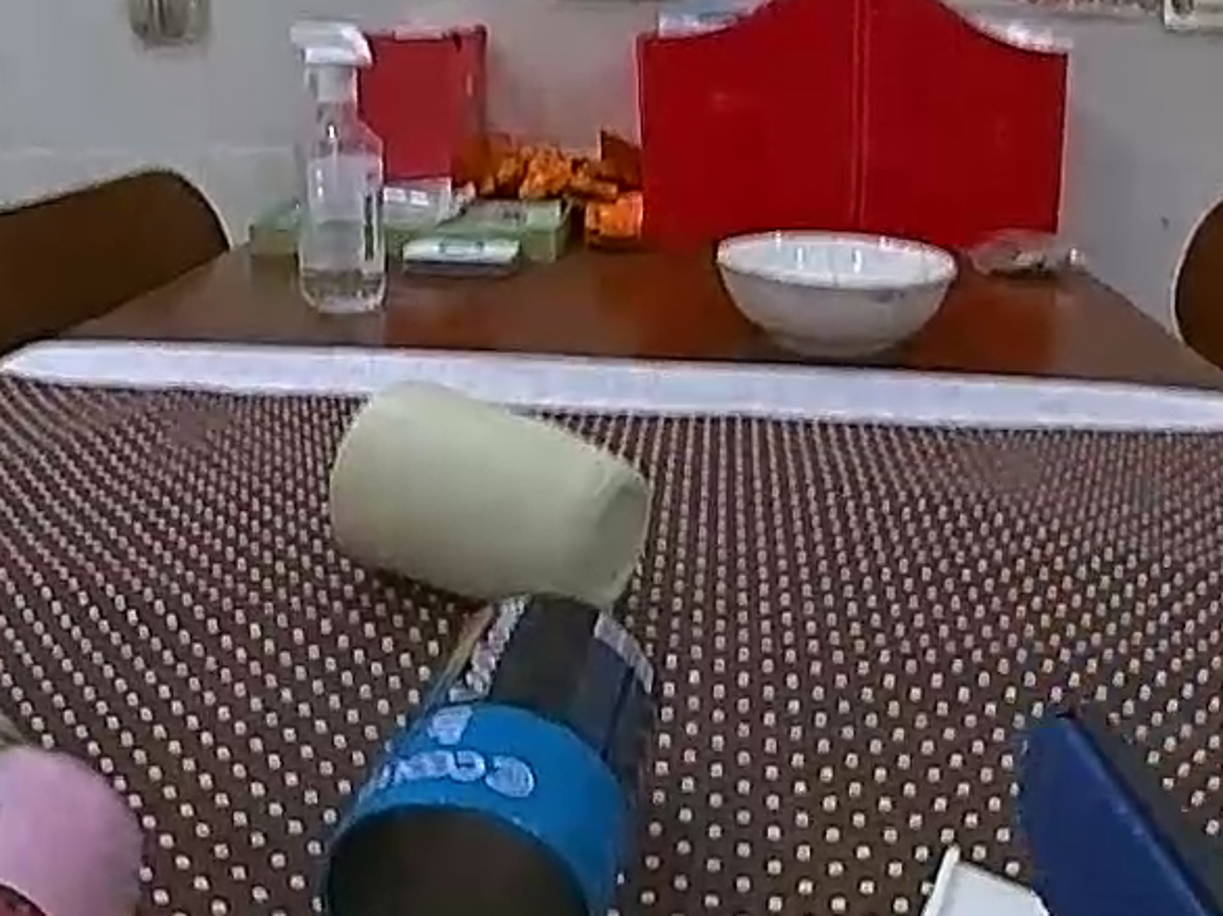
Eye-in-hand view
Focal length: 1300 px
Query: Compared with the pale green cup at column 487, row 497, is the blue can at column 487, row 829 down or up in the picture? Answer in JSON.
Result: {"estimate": "down"}
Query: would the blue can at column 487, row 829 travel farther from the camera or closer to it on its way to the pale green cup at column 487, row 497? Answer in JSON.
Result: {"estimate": "farther"}
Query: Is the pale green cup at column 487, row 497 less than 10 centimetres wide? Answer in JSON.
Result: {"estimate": true}
